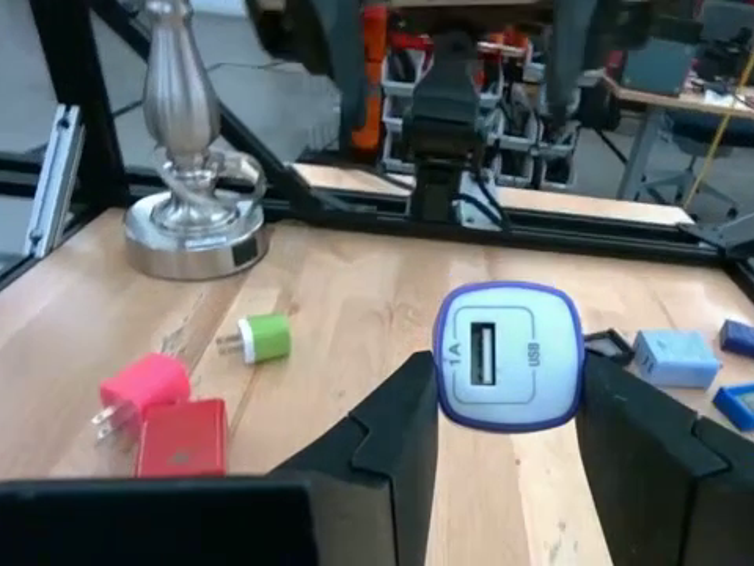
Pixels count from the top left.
**Question:** If the robot finishes with the light blue block at (673, 357) and moves on to the purple USB charger at (506, 354), is its sideways motion in the image to the left or right?
**Answer:** left

**Question:** Suppose a leash fixed at the camera lets a toy go as far as the light blue block at (673, 357) at most. Could the toy get to the purple USB charger at (506, 354)?
**Answer:** yes

**Question:** Which direction, right or left, would the purple USB charger at (506, 354) need to go to end up on the other side of the light blue block at (673, 357) as seen by the camera?
**Answer:** right

**Question:** Would the light blue block at (673, 357) need a longer hook than the purple USB charger at (506, 354) to pull it in to the camera?
**Answer:** yes

